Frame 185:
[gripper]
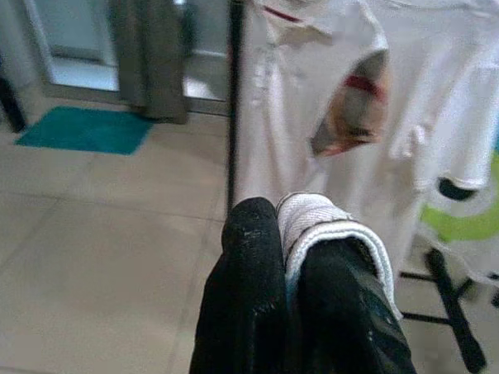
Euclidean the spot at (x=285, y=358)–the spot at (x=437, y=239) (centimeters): 94
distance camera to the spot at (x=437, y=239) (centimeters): 86
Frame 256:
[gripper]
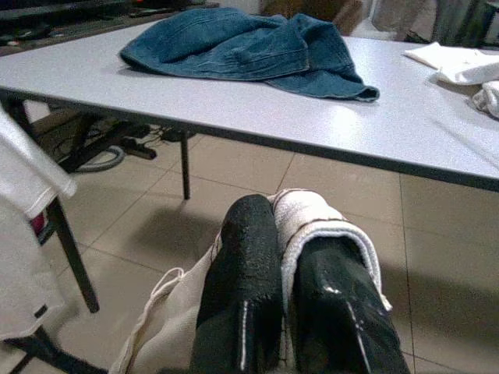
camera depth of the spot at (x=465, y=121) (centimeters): 43
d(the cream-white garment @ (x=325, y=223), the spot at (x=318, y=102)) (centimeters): 42
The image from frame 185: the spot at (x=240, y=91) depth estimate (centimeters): 63
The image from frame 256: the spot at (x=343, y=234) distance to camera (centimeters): 7
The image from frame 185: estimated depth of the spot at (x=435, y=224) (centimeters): 85
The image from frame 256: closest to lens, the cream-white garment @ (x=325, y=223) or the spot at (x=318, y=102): cream-white garment @ (x=325, y=223)
